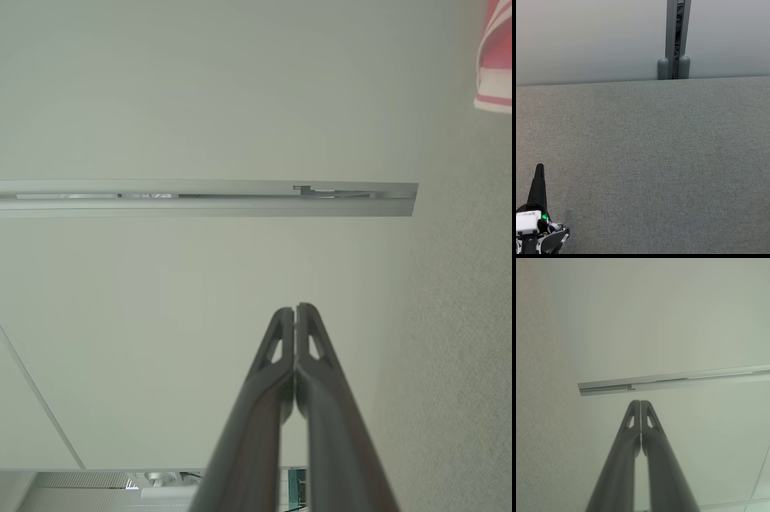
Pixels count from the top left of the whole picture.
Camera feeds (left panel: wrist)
Query: depth of point (150, 313)
Report lengths in millimetres.
Result: It's 876 mm away.
Query: Depth reading at point (219, 260), in millimetres?
Result: 796 mm.
Query: Looking at this photo, what's the depth of point (132, 213), in millimetres?
Result: Looks like 745 mm.
Query: Looking at this photo, what's the depth of point (168, 142), in millimetres?
Result: The depth is 696 mm.
